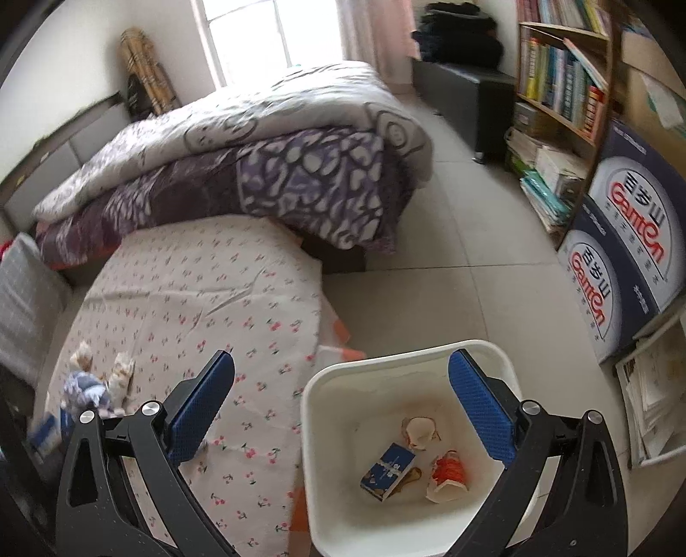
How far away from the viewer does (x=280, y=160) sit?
1.427 feet

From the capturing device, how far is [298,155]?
429 mm

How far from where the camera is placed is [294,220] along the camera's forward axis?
0.496 m

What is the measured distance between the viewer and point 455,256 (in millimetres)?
666

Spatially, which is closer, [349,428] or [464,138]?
[349,428]

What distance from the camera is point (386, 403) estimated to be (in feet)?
1.239

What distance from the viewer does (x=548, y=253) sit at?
2.043 ft

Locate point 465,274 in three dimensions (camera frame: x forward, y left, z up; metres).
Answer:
(0.626, -0.312, 0.015)

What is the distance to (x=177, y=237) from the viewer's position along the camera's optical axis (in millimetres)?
452

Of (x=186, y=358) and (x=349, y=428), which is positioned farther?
(x=349, y=428)

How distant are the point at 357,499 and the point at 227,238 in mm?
512

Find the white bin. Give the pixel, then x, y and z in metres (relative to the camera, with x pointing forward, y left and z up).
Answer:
[309,432], at (0.224, 0.032, -0.147)

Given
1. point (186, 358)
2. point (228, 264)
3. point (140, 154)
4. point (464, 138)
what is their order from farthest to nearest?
1. point (464, 138)
2. point (140, 154)
3. point (228, 264)
4. point (186, 358)

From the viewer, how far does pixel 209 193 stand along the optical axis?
472 millimetres

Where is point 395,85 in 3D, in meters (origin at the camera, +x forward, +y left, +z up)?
(1.783, -0.453, 1.680)

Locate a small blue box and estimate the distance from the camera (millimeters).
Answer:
[389,471], 360 millimeters

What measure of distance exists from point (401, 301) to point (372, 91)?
0.501 metres

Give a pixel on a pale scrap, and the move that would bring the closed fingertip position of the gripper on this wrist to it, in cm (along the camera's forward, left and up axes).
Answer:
[419, 428], offset (22.8, -12.0, -19.7)

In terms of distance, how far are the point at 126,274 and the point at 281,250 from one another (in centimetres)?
35.4

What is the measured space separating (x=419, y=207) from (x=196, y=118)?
0.724 meters
